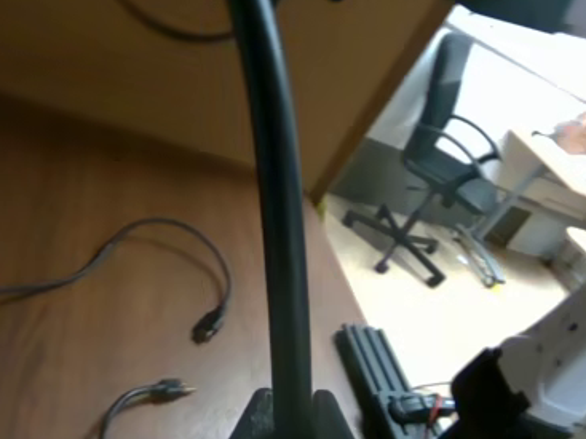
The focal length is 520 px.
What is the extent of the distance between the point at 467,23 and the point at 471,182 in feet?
2.579

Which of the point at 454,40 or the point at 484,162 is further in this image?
the point at 484,162

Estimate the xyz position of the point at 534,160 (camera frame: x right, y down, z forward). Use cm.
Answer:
(142.5, -34.8, 303.5)

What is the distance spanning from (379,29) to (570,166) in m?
2.724

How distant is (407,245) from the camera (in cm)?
293.4

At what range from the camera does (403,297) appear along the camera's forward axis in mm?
2576

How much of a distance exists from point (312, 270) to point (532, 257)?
3625mm

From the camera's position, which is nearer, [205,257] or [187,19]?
[205,257]

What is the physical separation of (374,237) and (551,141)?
4.197 ft

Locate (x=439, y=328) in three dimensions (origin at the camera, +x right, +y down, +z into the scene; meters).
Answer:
(0.722, 0.534, 2.514)

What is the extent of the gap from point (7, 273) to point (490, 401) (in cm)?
43.3

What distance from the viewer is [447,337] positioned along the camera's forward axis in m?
2.477

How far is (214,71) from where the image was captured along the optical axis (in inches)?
29.65

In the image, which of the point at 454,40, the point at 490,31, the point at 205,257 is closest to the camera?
the point at 205,257

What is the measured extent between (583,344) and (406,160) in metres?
2.246

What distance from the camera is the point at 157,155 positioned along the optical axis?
752 millimetres

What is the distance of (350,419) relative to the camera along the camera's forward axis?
0.523 metres

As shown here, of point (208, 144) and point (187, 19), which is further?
point (208, 144)

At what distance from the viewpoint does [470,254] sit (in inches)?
133.05

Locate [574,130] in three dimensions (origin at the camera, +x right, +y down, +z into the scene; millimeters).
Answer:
(1671, -531, 3049)

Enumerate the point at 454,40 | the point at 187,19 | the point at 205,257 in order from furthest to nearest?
the point at 454,40 → the point at 187,19 → the point at 205,257

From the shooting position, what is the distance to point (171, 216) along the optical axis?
652 mm

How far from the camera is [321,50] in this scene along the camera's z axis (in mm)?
768
